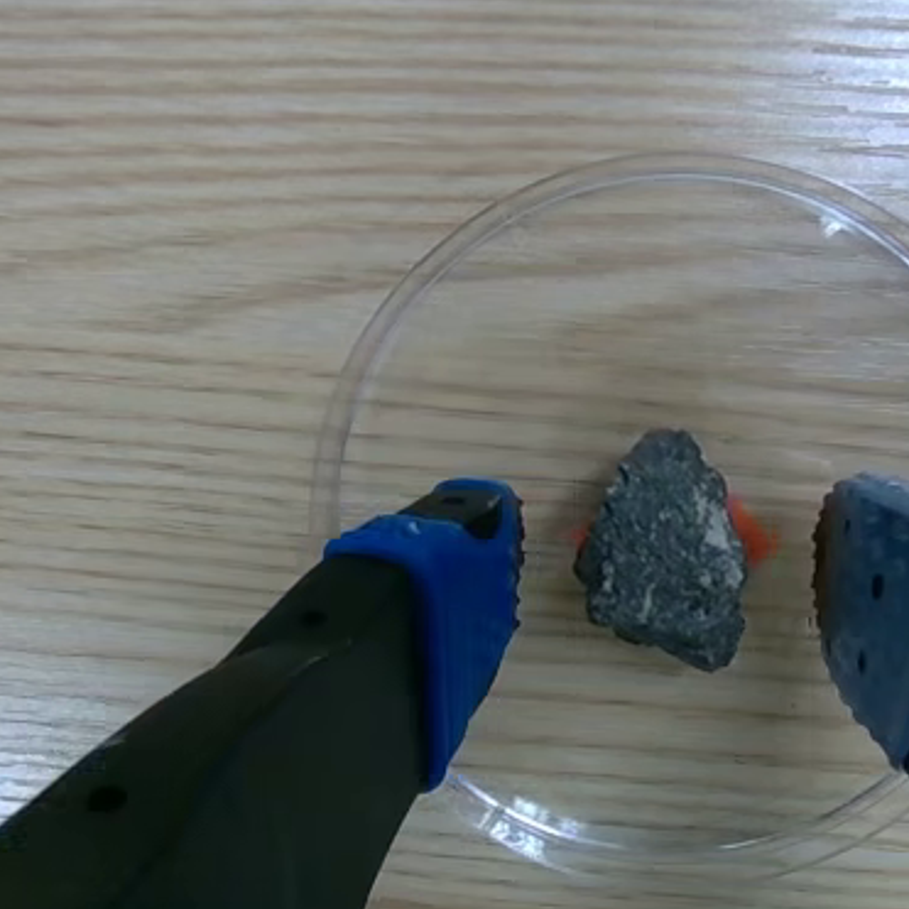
How wide is the grey mineral near x=667, y=552 from the gripper's point of view in mm? Return JSON.
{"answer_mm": 19}
How far does the camera sit from the grey mineral near x=667, y=552 in mm? Return JSON.
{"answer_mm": 108}
